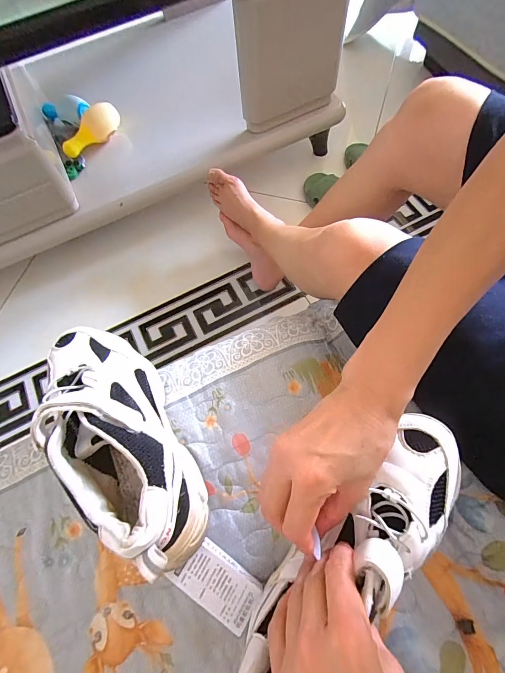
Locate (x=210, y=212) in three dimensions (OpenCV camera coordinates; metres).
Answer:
(-0.108, -0.316, 0.824)

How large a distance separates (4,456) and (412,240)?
1.523ft

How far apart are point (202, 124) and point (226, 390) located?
1524 millimetres

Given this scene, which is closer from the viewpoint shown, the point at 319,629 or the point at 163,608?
the point at 319,629

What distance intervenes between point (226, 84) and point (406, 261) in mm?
1335

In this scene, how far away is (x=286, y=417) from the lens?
1.081 ft

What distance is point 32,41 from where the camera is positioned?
17.92 inches

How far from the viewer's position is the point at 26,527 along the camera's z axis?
302 mm

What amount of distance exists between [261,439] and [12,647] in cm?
27.3

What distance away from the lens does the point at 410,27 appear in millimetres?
1036

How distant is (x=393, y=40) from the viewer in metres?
1.06

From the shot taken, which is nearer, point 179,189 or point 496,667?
point 496,667

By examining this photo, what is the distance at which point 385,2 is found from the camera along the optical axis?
0.94 metres

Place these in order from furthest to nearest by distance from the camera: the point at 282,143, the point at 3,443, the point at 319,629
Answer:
the point at 282,143, the point at 3,443, the point at 319,629

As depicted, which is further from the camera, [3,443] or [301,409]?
[3,443]

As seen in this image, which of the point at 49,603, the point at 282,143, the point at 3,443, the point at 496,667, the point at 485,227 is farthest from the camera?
the point at 282,143

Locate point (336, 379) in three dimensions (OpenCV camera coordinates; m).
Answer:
(0.092, 0.047, 0.353)

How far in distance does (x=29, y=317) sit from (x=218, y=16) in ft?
3.20

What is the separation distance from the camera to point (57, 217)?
697 millimetres

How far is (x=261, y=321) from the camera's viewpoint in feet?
2.54

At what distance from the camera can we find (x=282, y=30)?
2.242 ft

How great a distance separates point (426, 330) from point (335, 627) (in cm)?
18.3

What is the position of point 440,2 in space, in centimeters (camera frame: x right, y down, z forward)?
(45.8, -81.2, 78.8)
